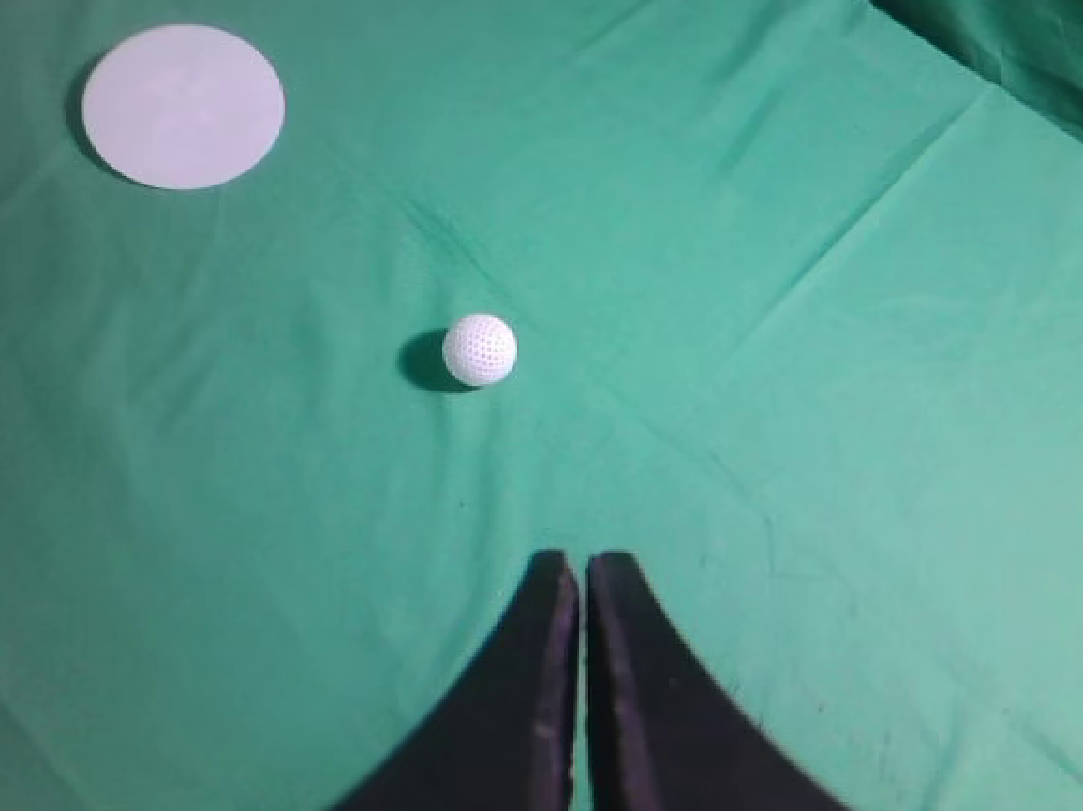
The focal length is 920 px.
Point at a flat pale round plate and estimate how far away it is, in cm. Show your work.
Pixel: (182, 105)
Endpoints: (81, 106), (285, 106)
Apparent span = 285 - 81 = 204 px
Physical span ≈ 12.9 cm
Distance = focal length * physical span / apparent span = 920 * 12.9 / 204 = 58.2 cm
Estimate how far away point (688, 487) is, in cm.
50.1
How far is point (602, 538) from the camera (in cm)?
48.5
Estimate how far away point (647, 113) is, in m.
0.629
